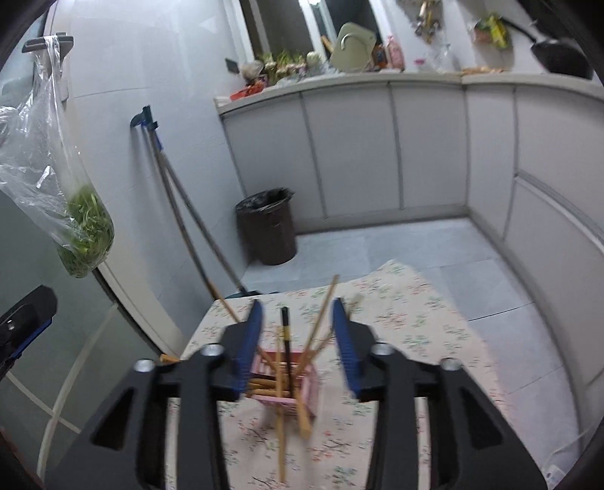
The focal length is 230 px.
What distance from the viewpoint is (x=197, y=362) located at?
7.1cm

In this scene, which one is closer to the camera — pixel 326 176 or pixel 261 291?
pixel 261 291

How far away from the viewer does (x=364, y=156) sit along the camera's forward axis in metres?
0.99

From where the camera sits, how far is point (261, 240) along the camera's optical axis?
3.408ft

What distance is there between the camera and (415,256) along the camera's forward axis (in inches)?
36.54

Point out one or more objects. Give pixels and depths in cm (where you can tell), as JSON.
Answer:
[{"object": "brown bin", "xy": [269, 226], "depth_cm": 99.1}, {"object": "floral tablecloth", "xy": [415, 339], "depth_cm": 34.1}, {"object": "pink square holder", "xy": [312, 388]}]

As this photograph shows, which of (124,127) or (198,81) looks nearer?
(124,127)

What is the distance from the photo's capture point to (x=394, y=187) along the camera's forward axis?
1.05 m

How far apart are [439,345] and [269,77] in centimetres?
171.2

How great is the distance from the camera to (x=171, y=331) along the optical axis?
0.45 meters

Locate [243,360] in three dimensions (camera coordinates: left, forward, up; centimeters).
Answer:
(2.0, 7.8, -4.2)

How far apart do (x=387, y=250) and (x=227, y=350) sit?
1.03m

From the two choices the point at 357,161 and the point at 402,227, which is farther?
the point at 402,227

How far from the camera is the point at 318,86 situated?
2.715 feet

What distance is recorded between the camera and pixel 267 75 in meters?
1.27

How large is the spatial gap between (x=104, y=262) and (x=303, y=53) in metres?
1.70

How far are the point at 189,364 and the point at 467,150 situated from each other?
1303mm

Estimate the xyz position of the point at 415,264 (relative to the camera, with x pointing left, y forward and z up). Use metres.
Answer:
(-0.491, 0.889, -0.067)
